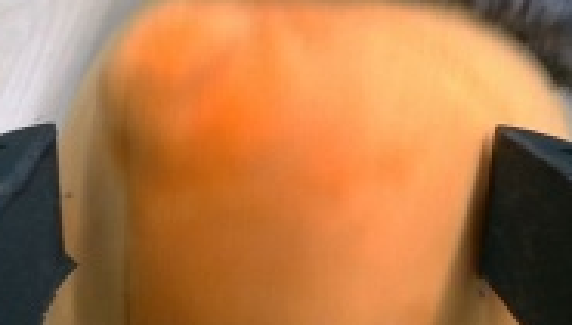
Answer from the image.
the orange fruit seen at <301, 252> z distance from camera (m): 0.110
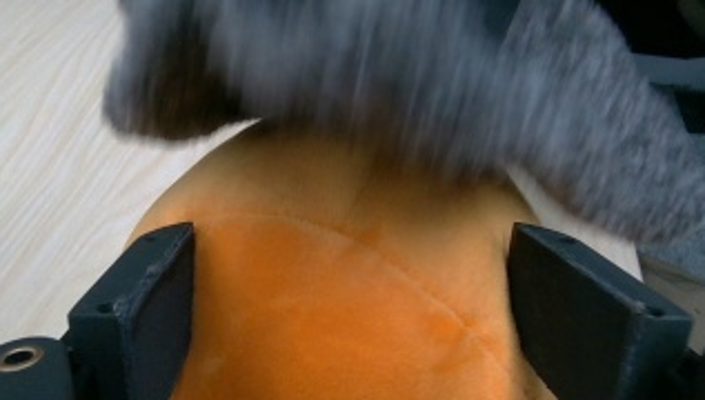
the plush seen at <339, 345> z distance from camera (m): 0.084
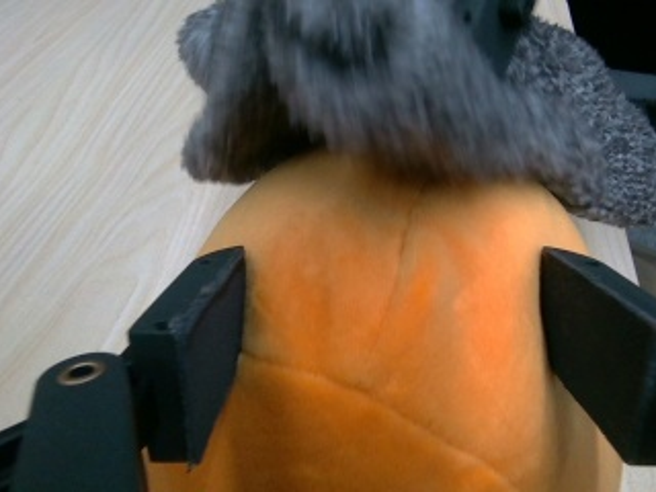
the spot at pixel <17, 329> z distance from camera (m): 0.206
